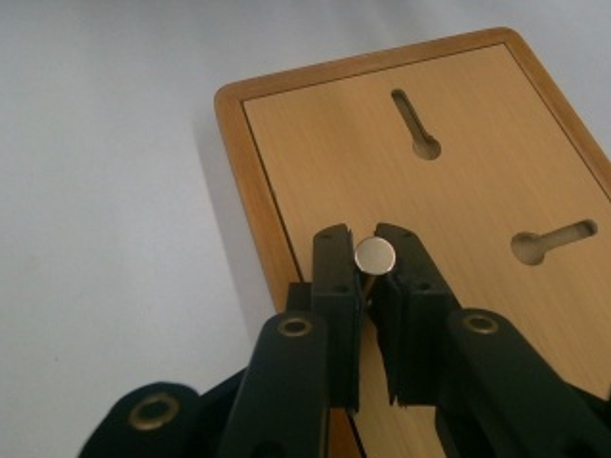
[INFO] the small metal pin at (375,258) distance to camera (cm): 8.3
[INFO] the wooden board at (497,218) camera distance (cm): 12.8
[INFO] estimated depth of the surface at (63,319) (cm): 13.0
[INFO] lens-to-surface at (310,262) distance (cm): 10.4
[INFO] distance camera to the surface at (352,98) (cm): 14.3
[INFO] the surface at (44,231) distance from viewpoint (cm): 14.1
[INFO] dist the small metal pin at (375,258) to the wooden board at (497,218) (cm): 6.5
